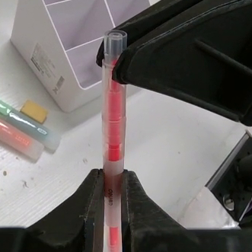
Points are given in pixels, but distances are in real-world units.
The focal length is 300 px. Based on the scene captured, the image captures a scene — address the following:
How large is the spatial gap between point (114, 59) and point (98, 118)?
35.5 centimetres

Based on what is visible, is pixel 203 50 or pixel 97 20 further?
pixel 97 20

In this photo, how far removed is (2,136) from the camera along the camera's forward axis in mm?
364

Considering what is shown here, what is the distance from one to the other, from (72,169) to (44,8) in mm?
203

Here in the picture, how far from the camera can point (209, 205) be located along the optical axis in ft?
1.62

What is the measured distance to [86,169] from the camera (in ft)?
1.36

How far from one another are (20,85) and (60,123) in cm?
7.5

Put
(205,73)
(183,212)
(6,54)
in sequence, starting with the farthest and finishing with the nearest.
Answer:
1. (183,212)
2. (6,54)
3. (205,73)

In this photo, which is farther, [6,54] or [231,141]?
[231,141]

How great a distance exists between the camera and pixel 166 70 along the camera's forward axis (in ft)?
0.39

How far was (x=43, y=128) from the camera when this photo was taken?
15.57 inches

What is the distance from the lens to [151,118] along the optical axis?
0.52m

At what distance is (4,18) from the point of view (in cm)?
45.5

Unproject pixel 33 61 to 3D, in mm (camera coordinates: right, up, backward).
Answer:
(-130, 90, -423)

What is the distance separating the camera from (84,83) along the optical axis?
47.6cm

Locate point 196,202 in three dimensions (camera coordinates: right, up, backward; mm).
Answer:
(116, -126, -485)

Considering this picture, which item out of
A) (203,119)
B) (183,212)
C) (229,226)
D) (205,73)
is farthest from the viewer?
(203,119)

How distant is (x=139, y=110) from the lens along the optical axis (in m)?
0.51

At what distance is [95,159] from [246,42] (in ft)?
1.03

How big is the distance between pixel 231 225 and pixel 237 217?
0.076 feet

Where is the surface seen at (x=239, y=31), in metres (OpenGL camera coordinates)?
(0.051, 0.042, -0.135)

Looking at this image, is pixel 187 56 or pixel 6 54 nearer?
pixel 187 56

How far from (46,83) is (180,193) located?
0.27 meters
